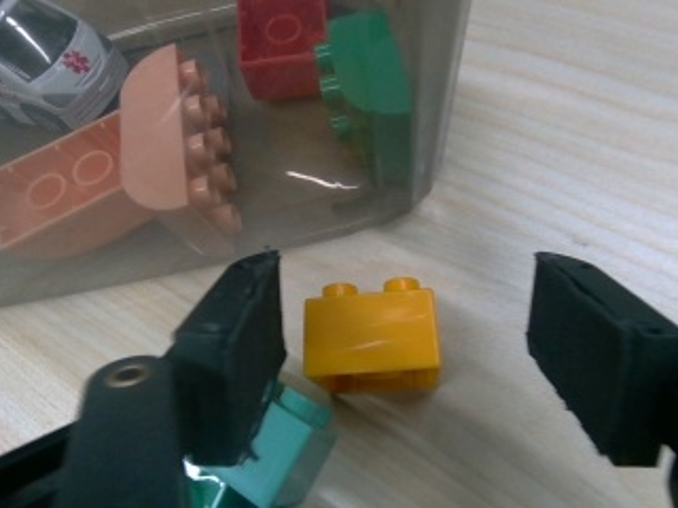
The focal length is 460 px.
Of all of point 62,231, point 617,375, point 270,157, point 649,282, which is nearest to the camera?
point 617,375

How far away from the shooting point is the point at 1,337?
164 millimetres

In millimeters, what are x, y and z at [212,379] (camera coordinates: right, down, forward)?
(-18, 18, 67)

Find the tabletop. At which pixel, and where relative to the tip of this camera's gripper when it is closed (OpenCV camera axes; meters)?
(664, 149), offset (0.092, -0.041, 0.034)

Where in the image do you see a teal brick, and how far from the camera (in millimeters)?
(272,449), 101 millimeters

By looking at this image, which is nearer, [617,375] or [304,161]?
[617,375]

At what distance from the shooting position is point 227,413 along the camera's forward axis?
0.07 metres

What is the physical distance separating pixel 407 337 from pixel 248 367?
43 mm

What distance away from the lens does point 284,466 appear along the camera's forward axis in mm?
100

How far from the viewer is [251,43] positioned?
164mm

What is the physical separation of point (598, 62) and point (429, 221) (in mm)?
91

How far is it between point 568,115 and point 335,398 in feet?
0.41

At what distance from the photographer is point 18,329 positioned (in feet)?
0.54

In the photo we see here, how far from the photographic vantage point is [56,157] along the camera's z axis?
154mm

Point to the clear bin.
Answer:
(240, 225)

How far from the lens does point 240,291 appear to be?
0.08 meters

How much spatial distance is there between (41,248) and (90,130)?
0.04 meters

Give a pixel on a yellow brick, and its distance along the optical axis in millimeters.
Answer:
(376, 341), 107 millimeters

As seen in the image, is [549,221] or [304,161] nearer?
[549,221]

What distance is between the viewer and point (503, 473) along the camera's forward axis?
0.12 meters

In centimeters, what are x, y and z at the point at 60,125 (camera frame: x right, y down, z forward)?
(-11.0, -5.1, 18.8)
